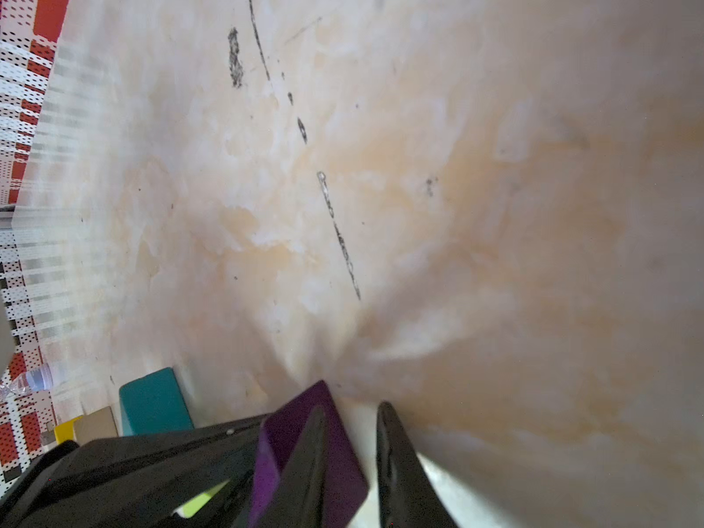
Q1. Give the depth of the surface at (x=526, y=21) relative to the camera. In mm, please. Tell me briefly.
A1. The camera sees the surface at (x=526, y=21) at a depth of 62 millimetres.

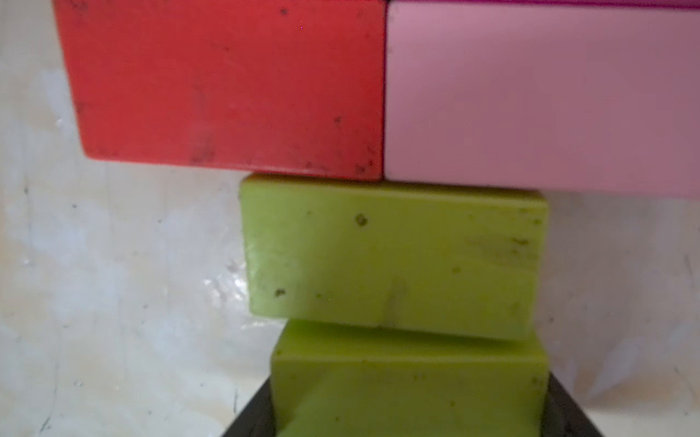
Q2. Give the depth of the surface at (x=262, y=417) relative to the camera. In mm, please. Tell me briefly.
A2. The camera sees the surface at (x=262, y=417) at a depth of 87 millimetres.

